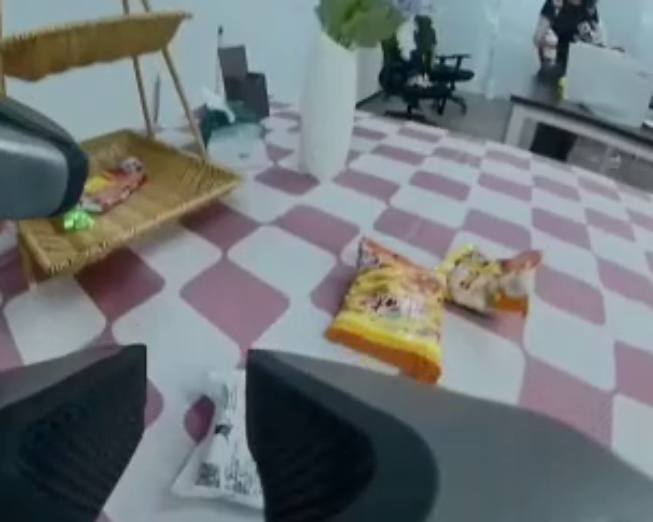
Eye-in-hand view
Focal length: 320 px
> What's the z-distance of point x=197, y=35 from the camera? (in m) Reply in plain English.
That's 1.125 m.
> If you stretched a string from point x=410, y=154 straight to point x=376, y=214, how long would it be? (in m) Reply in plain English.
Around 0.227 m.
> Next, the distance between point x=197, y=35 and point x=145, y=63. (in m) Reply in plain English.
My estimate is 0.318 m.
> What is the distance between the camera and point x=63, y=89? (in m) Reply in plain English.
That's 0.718 m.
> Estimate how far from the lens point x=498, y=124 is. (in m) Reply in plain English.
Roughly 3.288 m.
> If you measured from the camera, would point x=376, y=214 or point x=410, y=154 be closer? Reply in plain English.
I'd say point x=376, y=214.
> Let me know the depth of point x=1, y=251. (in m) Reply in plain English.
It's about 0.227 m away.
